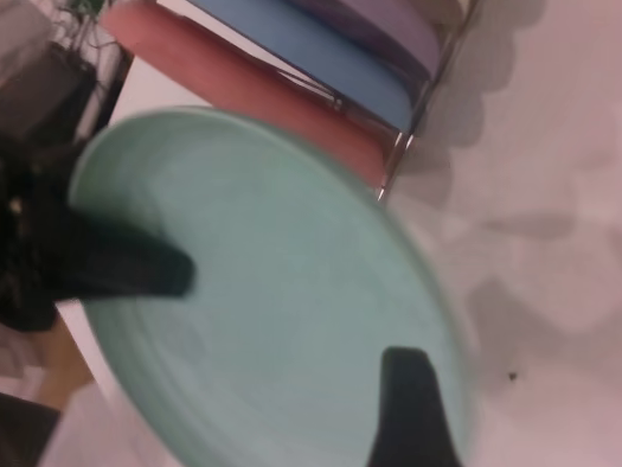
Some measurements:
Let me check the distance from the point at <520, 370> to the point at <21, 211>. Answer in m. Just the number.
0.253
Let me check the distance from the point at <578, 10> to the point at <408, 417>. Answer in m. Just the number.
0.352
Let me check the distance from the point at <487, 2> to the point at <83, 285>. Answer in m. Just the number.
0.299
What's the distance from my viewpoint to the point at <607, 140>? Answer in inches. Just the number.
14.4
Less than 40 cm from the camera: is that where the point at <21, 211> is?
Yes.
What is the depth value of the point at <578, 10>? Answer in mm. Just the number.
393
